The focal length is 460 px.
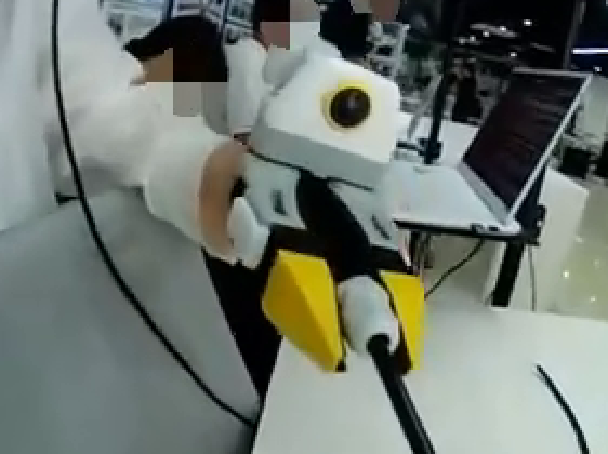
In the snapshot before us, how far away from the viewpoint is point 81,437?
24.4cm

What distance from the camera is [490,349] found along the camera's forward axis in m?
0.557

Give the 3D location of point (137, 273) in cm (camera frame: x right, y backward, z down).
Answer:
(-12.8, -33.0, 3.1)

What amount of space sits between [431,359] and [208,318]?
0.945ft

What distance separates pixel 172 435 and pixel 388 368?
9.72 inches

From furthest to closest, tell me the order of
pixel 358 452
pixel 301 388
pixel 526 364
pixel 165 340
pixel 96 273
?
pixel 526 364 → pixel 301 388 → pixel 358 452 → pixel 165 340 → pixel 96 273

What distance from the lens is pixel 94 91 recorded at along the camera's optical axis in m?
0.319

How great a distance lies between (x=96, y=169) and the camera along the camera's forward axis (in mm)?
323

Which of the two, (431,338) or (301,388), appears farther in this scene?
(431,338)

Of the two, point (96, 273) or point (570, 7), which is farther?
point (570, 7)

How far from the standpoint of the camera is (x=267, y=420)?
41.9 cm

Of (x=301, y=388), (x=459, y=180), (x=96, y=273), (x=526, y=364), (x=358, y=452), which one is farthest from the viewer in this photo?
(x=459, y=180)

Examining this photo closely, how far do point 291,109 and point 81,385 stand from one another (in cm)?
21.1

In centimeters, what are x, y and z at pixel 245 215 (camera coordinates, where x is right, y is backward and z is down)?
(-2.7, -20.8, -0.6)

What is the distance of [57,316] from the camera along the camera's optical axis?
0.837 feet

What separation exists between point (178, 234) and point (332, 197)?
19.7cm

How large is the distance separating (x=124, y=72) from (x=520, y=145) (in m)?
0.554

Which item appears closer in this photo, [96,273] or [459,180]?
[96,273]

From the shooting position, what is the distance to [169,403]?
33.0 cm

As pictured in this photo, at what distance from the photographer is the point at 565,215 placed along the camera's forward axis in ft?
6.036

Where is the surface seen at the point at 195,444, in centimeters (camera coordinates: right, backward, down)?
(-9.9, -34.1, 17.2)

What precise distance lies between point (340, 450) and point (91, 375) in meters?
0.237

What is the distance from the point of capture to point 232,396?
1.335 ft
